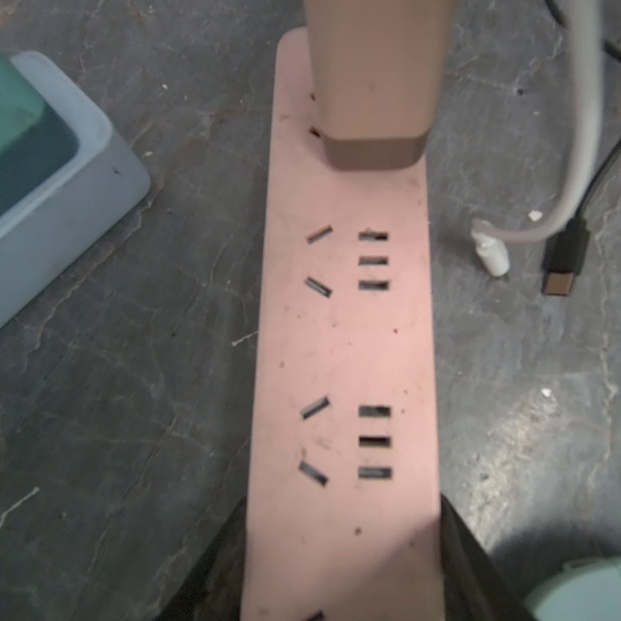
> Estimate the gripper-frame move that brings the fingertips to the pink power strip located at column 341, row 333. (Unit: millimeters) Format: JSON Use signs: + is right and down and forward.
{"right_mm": 0, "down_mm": -45, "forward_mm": 12}
